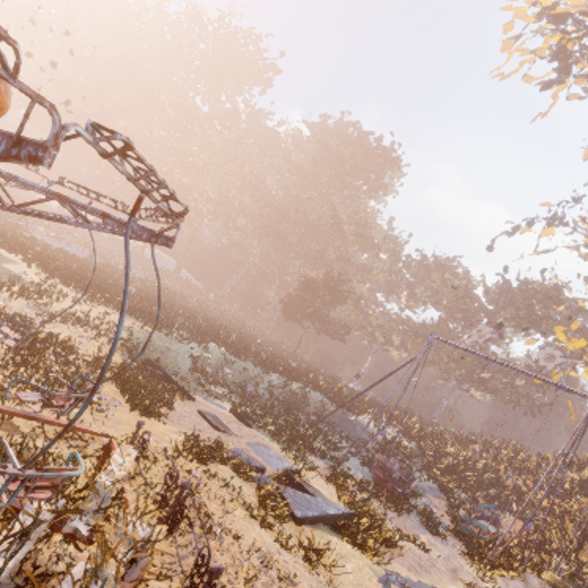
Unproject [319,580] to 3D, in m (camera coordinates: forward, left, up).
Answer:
(8.50, -0.37, -4.89)

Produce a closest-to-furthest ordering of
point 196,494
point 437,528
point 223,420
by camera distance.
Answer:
point 196,494, point 223,420, point 437,528

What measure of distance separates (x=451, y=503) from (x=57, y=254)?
24.8 metres

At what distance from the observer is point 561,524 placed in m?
24.1

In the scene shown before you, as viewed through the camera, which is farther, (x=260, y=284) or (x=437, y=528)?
(x=260, y=284)

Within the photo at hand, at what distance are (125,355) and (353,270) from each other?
1890 inches

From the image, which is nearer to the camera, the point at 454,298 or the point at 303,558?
the point at 303,558

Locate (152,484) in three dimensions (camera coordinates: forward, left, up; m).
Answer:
(8.06, 2.42, -3.22)

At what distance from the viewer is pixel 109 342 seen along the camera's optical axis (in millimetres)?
16094

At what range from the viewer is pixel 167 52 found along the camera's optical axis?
212 feet

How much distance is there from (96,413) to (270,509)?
412cm

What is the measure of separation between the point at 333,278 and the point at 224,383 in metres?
27.5

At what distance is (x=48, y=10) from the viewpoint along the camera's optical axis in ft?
182

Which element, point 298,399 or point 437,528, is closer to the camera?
point 437,528

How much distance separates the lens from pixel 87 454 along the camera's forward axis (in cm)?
789

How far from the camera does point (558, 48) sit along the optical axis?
91.0 feet

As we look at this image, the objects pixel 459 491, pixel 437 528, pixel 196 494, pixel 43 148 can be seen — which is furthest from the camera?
pixel 459 491

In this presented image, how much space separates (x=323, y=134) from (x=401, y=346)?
34316 millimetres

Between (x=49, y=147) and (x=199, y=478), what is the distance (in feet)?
27.0

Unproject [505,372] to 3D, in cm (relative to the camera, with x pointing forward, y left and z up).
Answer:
(5427, -2051, -810)

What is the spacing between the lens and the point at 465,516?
60.1 feet

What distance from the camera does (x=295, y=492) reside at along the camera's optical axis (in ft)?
40.2

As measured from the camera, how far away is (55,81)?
166ft
